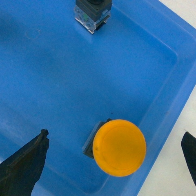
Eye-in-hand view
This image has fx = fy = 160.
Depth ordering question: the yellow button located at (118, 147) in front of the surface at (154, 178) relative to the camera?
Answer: yes
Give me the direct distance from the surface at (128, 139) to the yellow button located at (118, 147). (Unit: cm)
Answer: 0.9
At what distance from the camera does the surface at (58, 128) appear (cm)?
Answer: 17.3
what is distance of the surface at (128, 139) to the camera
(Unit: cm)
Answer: 10.9
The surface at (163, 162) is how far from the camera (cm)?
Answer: 18.6
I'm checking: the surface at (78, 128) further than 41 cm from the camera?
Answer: no
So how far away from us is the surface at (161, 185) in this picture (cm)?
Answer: 18.0
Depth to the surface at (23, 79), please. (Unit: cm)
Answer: 18.0
